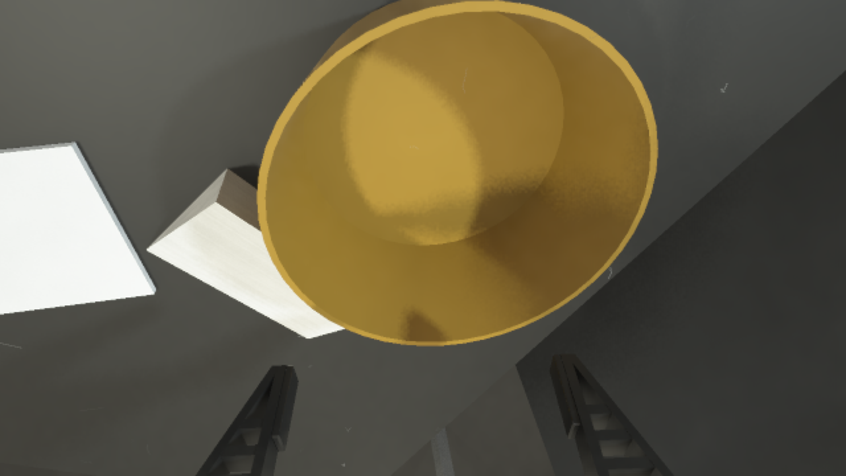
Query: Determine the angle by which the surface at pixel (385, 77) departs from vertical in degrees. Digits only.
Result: 90
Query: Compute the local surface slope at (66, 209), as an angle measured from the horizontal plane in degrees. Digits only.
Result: 0
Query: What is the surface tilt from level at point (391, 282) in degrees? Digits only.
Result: 81
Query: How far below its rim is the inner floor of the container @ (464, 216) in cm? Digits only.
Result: 4.7
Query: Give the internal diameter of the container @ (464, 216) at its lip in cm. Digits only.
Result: 11.2
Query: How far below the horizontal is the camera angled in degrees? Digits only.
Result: 51
